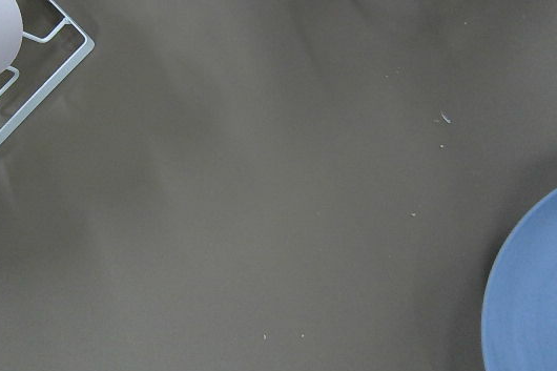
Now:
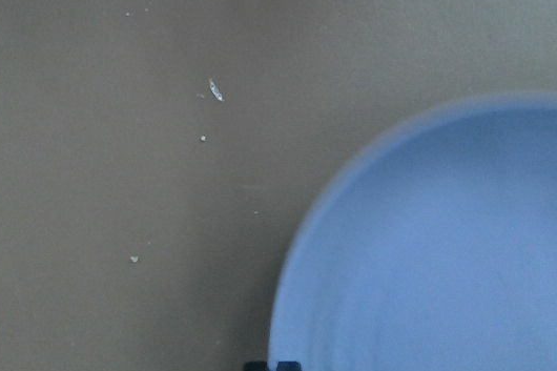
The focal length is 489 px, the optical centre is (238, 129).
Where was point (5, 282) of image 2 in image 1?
[350, 229]
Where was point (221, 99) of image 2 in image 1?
[449, 122]
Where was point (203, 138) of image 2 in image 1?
[442, 146]
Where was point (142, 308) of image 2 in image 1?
[420, 239]
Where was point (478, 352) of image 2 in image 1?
out of view
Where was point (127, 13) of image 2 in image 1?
[386, 76]
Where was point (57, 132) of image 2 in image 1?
[361, 151]
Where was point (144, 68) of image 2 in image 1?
[402, 109]
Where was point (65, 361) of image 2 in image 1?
[386, 265]
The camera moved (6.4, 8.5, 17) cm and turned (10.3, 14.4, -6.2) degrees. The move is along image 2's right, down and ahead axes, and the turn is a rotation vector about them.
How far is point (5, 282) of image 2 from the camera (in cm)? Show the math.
Match in image 1: (350, 229)
Lens distortion: small
Without the rotation = (350, 229) rotated by (-10.3, -14.4, 6.2) degrees = (211, 327)
Parallax in x = 211 - 5 = 206 px
Pixels from centre = 211 - 238 = -27 px
Depth = (focal length * move right - pixels from centre * move ahead) / parallax = (489 * 6.4 - (-27) * 17) / 206 = (3129.6 - (-459)) / 206 = 3588.6 / 206 = 17.4 cm
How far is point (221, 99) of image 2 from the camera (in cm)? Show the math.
Match in image 1: (449, 122)
Lens distortion: small
Without the rotation = (449, 122) rotated by (-10.3, -14.4, 6.2) degrees = (312, 224)
Parallax in y = 224 - 99 = 125 px
Pixels from centre = 224 - 129 = 95 px
Depth = (focal length * move down - pixels from centre * move ahead) / parallax = (489 * 8.5 - 95 * 17) / 125 = (4156.5 - 1615) / 125 = 2541.5 / 125 = 20.3 cm
